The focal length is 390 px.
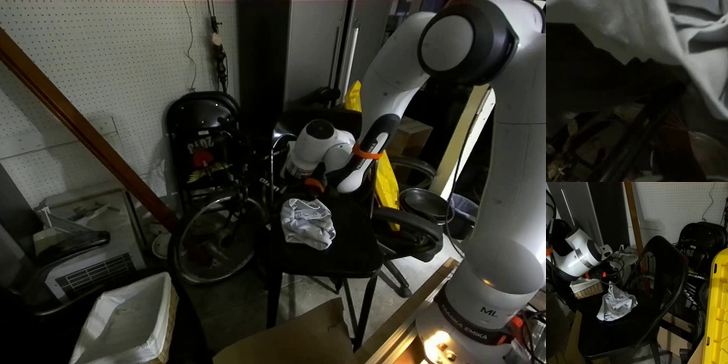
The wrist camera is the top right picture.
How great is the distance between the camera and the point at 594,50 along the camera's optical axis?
297 mm

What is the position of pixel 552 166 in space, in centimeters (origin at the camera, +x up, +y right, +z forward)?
(-13.5, -15.2, 68.9)

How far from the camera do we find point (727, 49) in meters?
0.17

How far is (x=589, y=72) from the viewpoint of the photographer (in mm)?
307

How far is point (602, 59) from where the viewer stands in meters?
0.30

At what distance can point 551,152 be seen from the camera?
69.6cm

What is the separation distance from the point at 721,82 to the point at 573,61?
0.553 feet

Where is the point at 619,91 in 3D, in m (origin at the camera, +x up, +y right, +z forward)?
(-0.001, -0.014, 0.305)

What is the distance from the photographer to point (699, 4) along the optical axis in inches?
7.66

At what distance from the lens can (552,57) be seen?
0.30 m

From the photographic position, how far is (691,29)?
16.0cm

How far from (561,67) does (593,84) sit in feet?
0.09

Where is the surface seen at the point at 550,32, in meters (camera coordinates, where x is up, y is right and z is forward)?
(0.044, -0.064, 0.291)

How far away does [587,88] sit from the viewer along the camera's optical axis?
1.021 feet

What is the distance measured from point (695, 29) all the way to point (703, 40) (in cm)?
1.2

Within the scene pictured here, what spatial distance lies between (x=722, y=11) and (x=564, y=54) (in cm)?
14.5
